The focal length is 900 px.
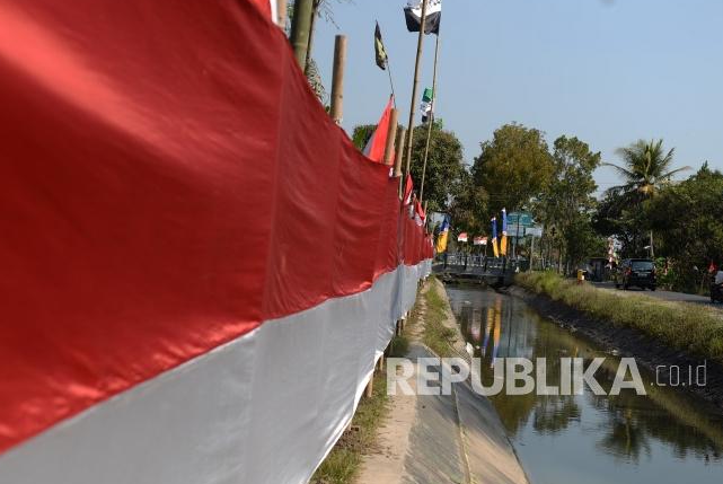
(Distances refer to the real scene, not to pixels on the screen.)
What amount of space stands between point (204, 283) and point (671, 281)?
4974 centimetres

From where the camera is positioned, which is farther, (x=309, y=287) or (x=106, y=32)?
(x=309, y=287)

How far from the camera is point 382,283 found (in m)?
9.11

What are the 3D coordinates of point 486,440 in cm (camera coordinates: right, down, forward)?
(166, 264, 1209)

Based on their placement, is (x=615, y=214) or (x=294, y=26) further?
(x=615, y=214)

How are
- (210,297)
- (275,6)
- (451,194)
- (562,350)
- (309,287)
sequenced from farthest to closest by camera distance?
1. (451,194)
2. (562,350)
3. (309,287)
4. (275,6)
5. (210,297)

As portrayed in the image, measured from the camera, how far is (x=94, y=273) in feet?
5.49

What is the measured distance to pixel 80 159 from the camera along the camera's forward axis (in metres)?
1.55

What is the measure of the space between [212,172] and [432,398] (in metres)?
9.54

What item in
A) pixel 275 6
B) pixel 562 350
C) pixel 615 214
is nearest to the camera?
pixel 275 6

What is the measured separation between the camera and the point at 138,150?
1.82m

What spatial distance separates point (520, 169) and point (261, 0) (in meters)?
62.2

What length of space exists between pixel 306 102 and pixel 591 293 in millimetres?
30212

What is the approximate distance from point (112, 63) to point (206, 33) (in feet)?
2.05

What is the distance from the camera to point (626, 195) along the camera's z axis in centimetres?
5733

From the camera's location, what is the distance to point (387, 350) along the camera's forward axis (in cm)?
1409

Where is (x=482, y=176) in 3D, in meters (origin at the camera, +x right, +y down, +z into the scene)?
(8.88, -4.83, 66.74)

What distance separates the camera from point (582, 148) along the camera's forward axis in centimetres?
6218

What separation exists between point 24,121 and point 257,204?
1610 mm

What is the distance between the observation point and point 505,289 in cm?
5604

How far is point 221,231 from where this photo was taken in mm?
2550

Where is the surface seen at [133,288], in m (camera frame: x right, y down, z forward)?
(-0.48, 0.10, 1.89)

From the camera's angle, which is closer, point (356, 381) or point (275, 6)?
point (275, 6)
